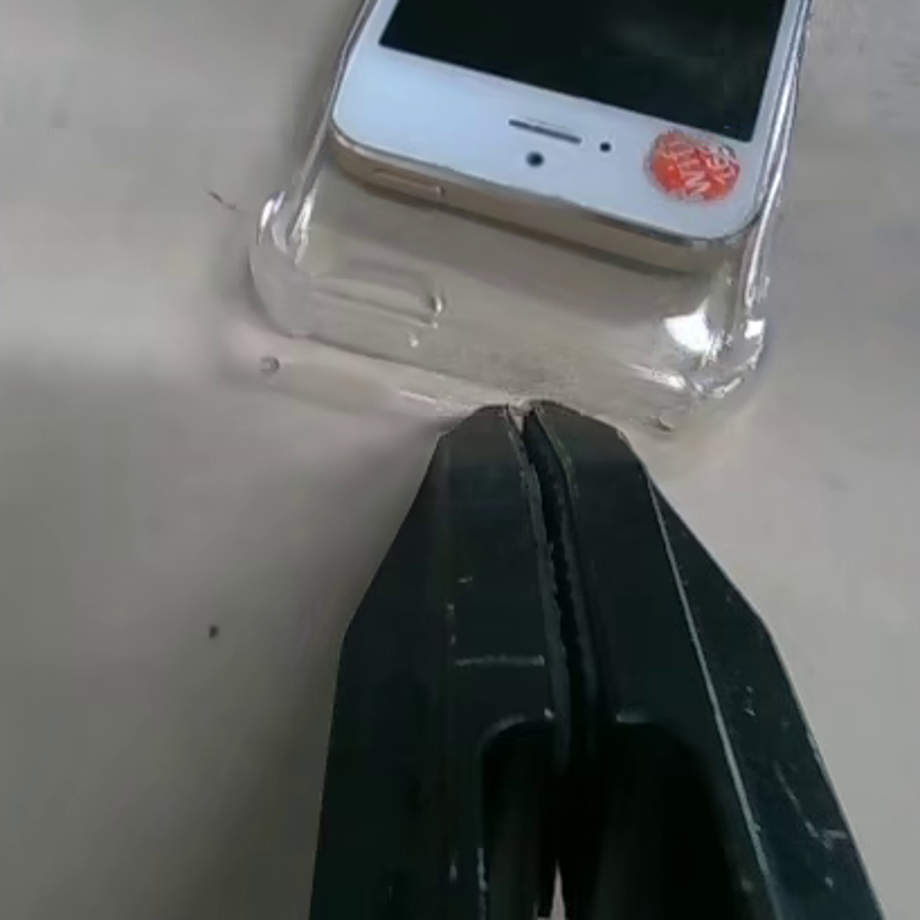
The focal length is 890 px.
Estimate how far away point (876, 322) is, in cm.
11.1
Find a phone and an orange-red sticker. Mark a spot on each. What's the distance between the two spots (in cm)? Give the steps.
Phone: pixel (567, 66), depth ≈ 11.6 cm
Orange-red sticker: pixel (693, 167), depth ≈ 10.9 cm
Gap in the image plane ≈ 2.1 cm
Depth gap = 11.6 - 10.9 = 0.7 cm
Total distance = √(gap in the image plane² + depth gap²) = √(2.1² + 0.7²) = 2.2 cm
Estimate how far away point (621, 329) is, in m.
0.108
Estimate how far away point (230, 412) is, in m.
0.101
